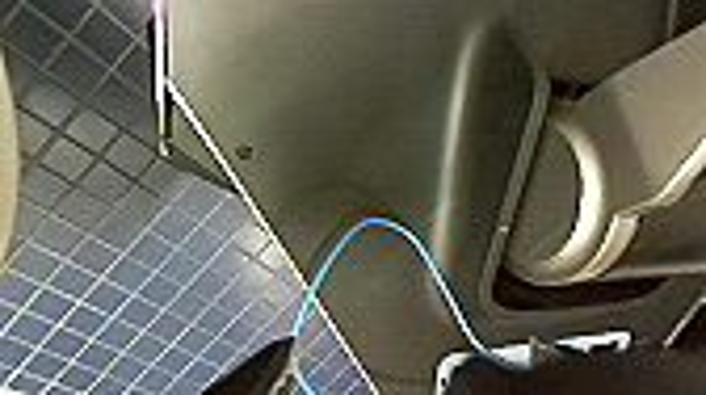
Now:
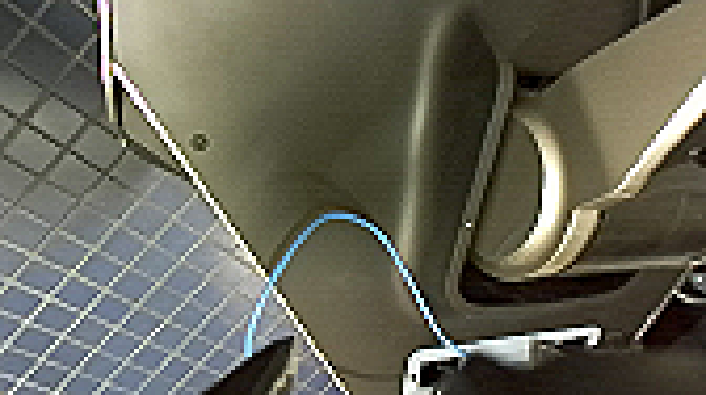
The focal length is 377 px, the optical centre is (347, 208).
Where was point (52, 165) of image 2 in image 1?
[85, 174]
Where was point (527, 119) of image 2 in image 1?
[563, 128]
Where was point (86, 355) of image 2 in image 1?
[112, 358]
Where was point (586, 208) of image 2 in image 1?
[624, 216]
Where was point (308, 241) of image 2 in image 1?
[346, 249]
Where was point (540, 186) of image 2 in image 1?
[577, 195]
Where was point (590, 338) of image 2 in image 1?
[620, 342]
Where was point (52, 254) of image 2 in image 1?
[83, 258]
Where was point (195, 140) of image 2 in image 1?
[239, 152]
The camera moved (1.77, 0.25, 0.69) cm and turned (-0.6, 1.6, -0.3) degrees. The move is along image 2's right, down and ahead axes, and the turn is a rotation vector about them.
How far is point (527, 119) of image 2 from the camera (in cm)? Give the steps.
Same point in image 1: (563, 128)
Lens distortion: small
With the camera's turn undone = (563, 128) rotated by (0.6, -1.6, 0.3) degrees = (550, 126)
Disparity in x = 550 - 527 = 23 px
Pixels from centre = 550 - 347 = 203 px
Depth = (focal length * move right - pixels from centre * move ahead) / disparity = (377 * 1.77 - 203 * 0.69) / 23 = (667.29 - 140.07) / 23 = 527.22 / 23 = 22.9 cm
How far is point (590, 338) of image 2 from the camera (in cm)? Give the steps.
Same point in image 1: (620, 342)
Lens distortion: small
With the camera's turn undone = (620, 342) rotated by (0.6, -1.6, 0.3) degrees = (603, 336)
Disparity in x = 603 - 590 = 13 px
Pixels from centre = 603 - 347 = 256 px
Depth = (focal length * move right - pixels from centre * move ahead) / disparity = (377 * 1.77 - 256 * 0.69) / 13 = (667.29 - 176.64) / 13 = 490.65 / 13 = 37.7 cm
